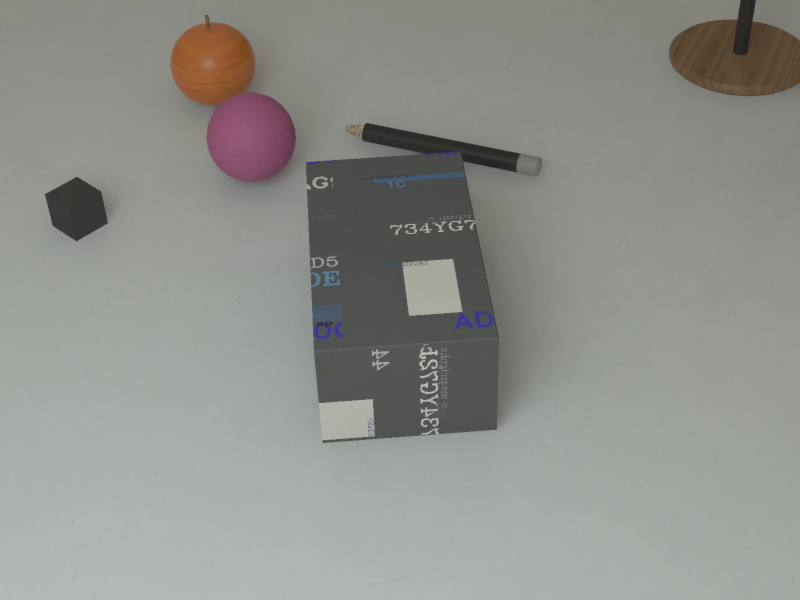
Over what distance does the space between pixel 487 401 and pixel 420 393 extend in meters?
0.036

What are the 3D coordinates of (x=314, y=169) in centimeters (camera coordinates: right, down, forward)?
(-5.0, -7.6, 76.6)

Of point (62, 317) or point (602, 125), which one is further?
point (602, 125)

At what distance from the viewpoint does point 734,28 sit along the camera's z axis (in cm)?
99.4

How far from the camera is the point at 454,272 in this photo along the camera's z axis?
690 millimetres

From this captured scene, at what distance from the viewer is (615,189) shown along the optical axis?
854 mm

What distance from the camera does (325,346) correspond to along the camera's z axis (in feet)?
2.128

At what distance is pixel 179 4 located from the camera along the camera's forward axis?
3.494 feet

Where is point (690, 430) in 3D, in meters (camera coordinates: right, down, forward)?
(0.151, 0.068, 0.688)

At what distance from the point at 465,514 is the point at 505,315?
151mm

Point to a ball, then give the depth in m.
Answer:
(251, 137), 0.831 m

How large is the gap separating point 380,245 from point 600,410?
0.481 feet

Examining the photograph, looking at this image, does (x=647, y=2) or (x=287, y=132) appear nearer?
(x=287, y=132)

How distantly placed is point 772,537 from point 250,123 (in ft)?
1.330

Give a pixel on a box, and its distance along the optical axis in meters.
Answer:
[399,299], 0.674 meters

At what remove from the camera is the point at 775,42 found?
0.976m

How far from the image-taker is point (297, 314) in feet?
2.519

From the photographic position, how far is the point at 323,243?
0.712m

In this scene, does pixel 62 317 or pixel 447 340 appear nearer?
pixel 447 340
